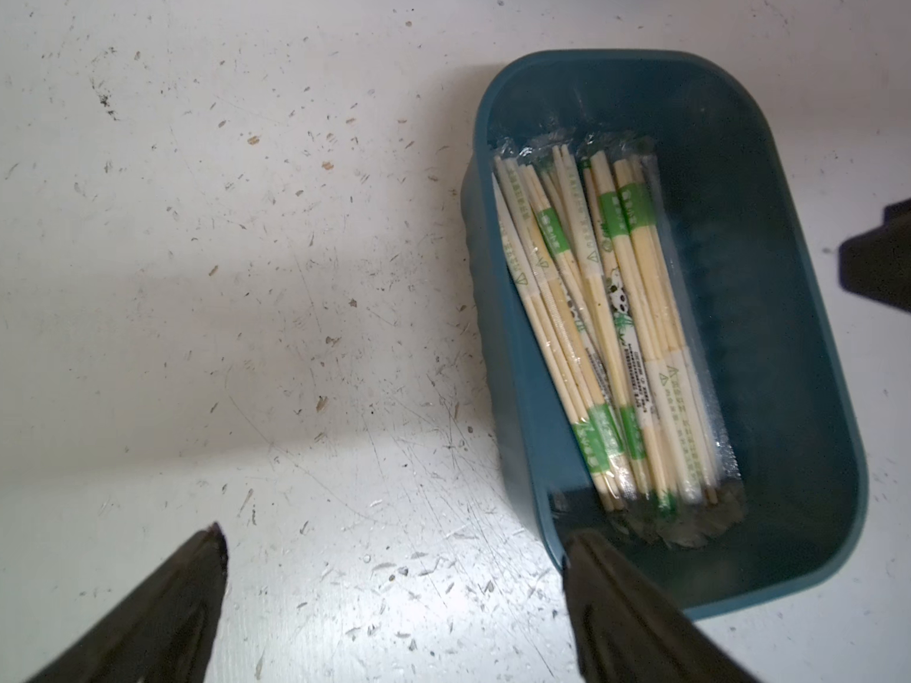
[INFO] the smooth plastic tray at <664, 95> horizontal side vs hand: right
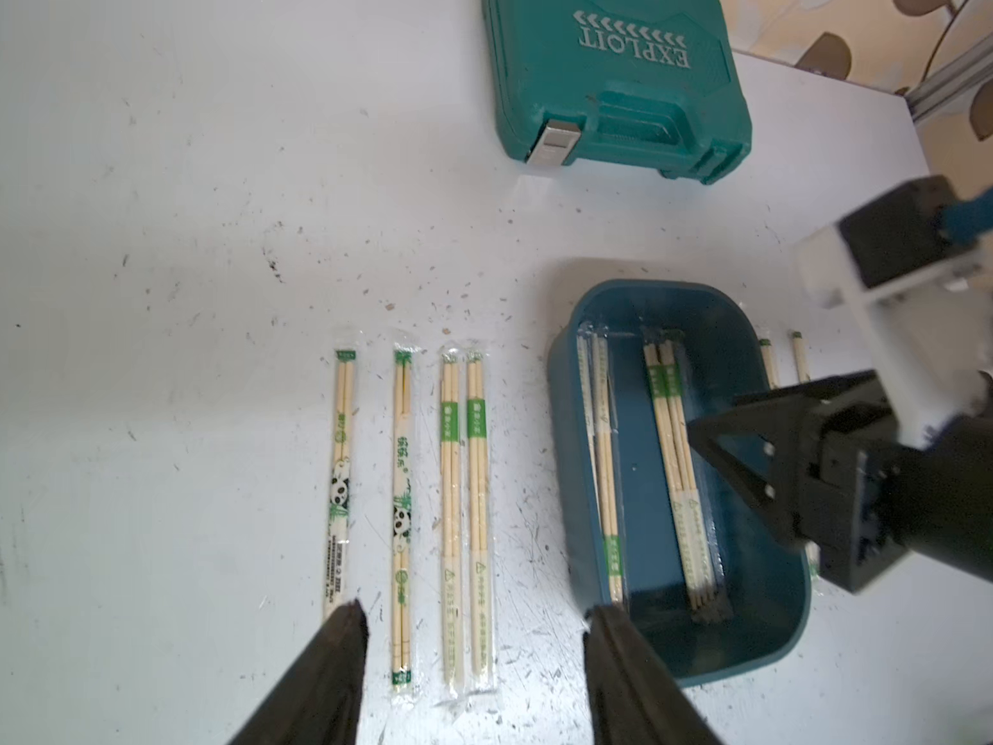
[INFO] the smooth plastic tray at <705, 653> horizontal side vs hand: right
